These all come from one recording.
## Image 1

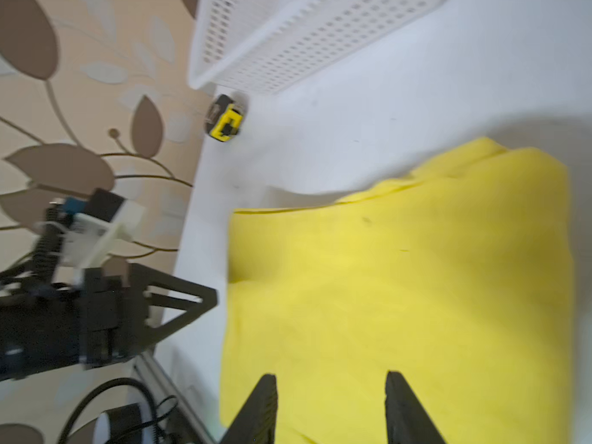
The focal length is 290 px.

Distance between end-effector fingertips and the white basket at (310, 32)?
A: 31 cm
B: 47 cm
A
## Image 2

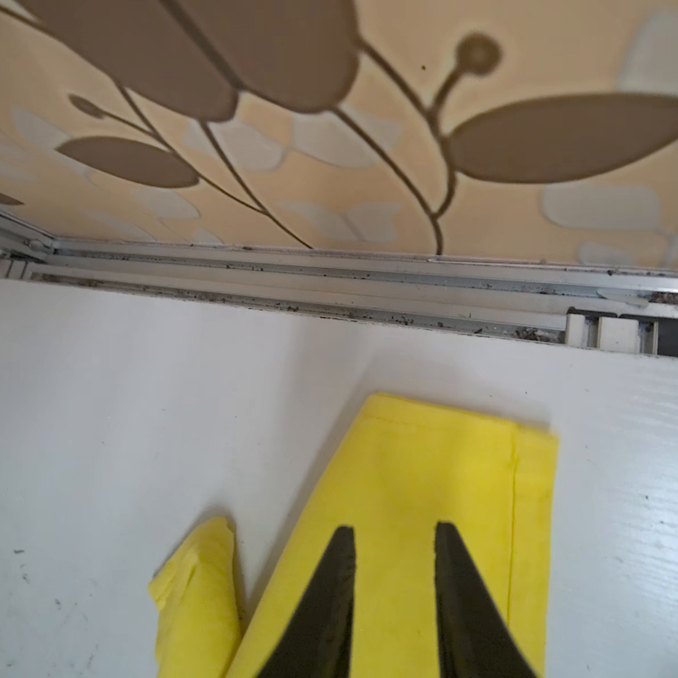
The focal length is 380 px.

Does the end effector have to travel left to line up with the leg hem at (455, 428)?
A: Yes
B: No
B
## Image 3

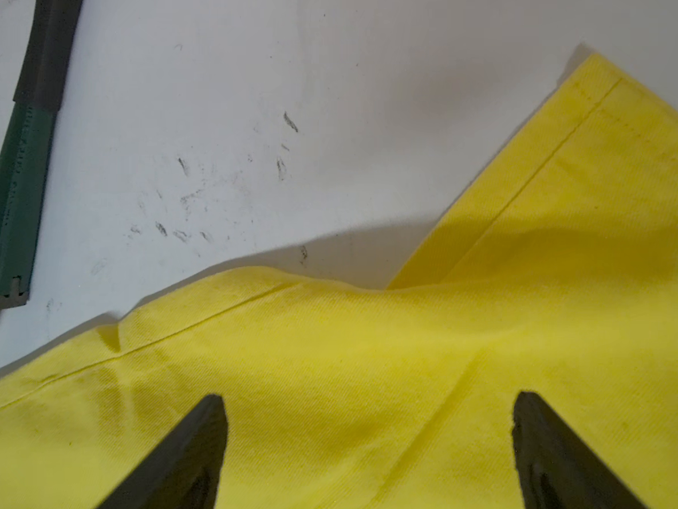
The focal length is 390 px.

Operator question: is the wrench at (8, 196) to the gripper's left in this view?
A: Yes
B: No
A
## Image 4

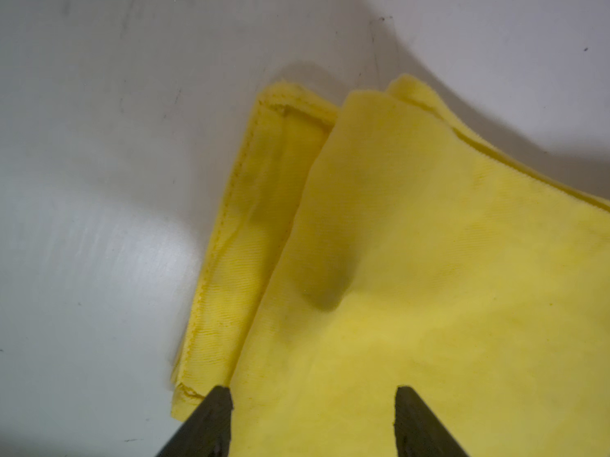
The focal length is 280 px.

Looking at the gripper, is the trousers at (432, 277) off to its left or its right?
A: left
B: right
B
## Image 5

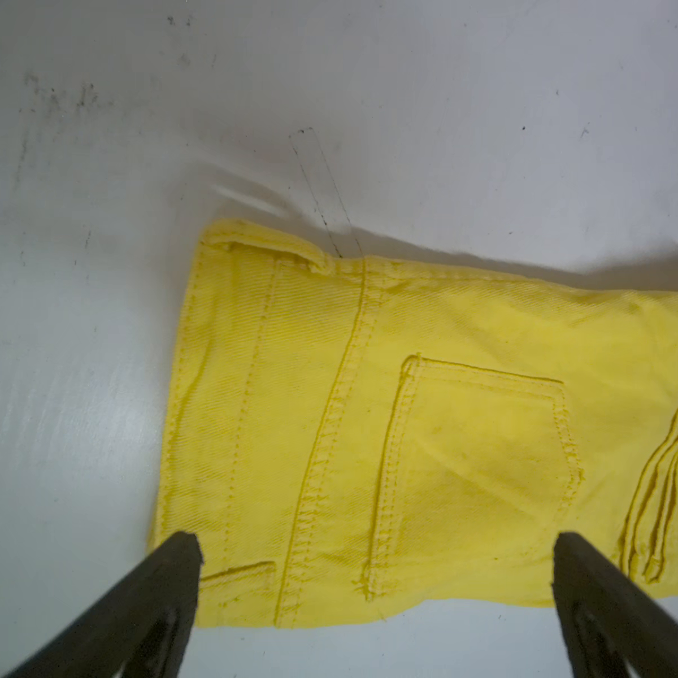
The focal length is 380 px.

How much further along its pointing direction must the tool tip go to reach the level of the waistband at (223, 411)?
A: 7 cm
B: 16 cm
A
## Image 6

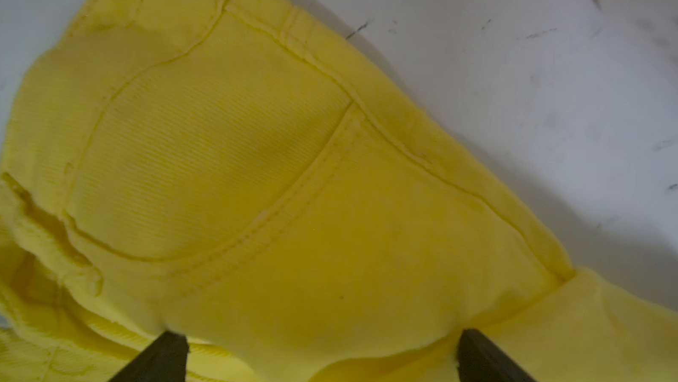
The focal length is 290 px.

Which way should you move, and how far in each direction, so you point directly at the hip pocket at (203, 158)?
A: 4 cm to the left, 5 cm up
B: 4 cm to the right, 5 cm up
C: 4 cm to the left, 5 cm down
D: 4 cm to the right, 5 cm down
A
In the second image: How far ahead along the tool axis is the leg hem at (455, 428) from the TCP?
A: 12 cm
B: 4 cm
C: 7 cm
A
